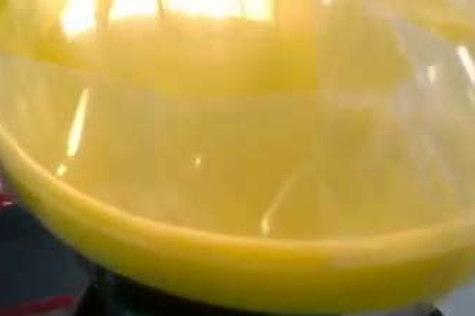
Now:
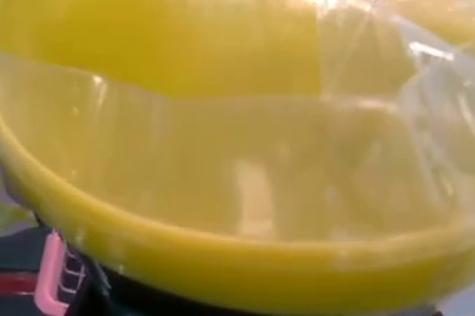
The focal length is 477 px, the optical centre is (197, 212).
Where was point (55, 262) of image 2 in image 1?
out of view
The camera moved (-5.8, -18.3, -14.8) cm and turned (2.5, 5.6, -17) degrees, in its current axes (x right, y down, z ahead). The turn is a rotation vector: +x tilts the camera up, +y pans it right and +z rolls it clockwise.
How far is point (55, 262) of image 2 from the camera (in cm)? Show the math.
In image 1: out of view, so can't triangulate
Estimated depth ≈ 46.7 cm
